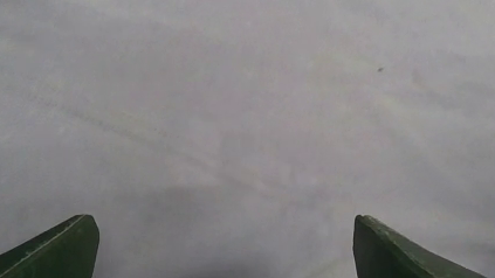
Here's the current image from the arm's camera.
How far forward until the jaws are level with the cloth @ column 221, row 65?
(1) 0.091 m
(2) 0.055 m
(1)
